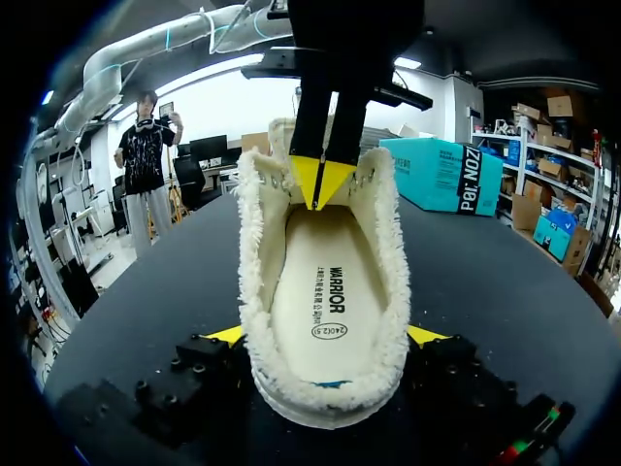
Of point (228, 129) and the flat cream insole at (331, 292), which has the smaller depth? flat cream insole at (331, 292)
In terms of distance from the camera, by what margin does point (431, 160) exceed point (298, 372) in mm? 246
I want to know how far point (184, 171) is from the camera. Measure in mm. 1753
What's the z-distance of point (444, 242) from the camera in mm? 242
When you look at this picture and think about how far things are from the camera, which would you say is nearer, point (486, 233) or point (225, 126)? point (486, 233)
